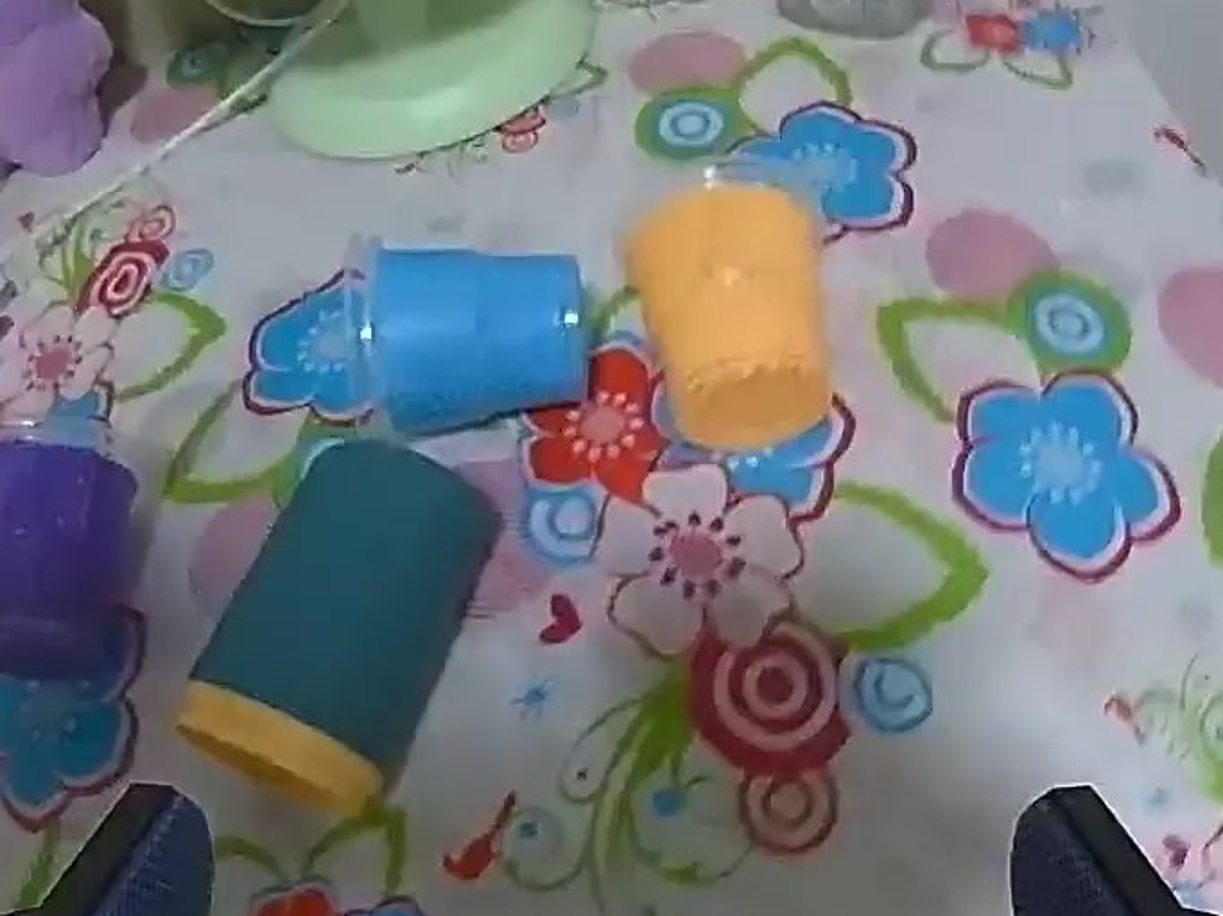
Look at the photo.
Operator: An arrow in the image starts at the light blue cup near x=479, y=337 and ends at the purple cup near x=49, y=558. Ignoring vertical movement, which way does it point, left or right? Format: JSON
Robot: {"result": "left"}
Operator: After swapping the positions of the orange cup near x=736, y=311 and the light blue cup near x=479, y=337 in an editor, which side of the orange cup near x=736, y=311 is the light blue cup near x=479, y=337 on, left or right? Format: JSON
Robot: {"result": "right"}
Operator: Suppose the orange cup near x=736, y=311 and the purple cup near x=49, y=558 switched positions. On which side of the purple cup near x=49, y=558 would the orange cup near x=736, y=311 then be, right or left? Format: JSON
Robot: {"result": "left"}
